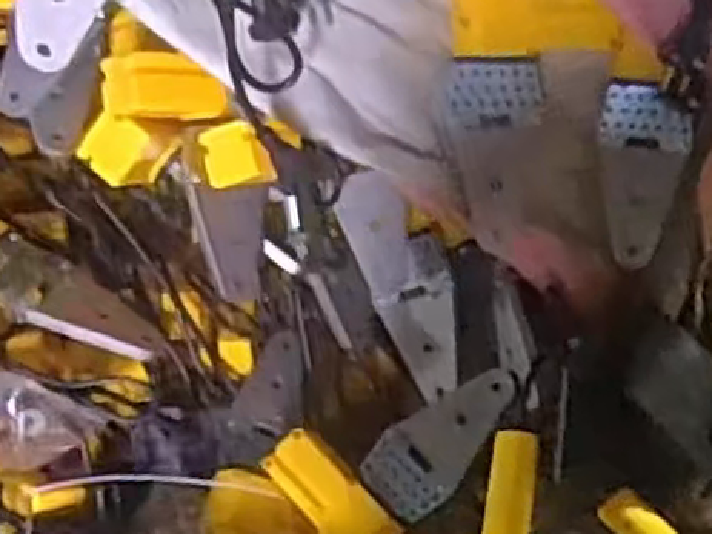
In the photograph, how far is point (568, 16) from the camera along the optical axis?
2.635 ft

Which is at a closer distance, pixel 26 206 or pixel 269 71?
pixel 269 71

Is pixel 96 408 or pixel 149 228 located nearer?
pixel 96 408

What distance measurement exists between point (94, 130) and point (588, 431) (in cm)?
44.6

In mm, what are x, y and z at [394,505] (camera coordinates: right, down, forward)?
(29, 182, 873)

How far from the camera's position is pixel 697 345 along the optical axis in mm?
958

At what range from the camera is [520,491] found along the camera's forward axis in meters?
0.834

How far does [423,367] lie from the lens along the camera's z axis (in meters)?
0.912

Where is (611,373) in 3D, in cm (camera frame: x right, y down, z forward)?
(20.3, 8.4, 90.4)

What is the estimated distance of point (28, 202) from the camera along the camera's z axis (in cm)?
98.6

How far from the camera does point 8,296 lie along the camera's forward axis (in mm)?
887

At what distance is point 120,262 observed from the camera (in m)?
0.970

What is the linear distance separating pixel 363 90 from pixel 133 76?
0.545 ft

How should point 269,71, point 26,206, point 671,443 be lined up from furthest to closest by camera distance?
point 26,206 → point 671,443 → point 269,71

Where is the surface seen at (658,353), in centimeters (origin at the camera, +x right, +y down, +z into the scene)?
(25.3, 7.2, 94.6)

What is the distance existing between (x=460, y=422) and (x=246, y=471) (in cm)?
17.4

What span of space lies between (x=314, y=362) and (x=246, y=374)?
0.059m

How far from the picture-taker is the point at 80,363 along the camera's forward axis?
0.954 m

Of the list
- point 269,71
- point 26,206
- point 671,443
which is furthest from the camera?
point 26,206

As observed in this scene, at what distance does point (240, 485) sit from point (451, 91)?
34.5 centimetres

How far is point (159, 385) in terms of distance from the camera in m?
1.001

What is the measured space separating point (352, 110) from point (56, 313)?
0.922 feet
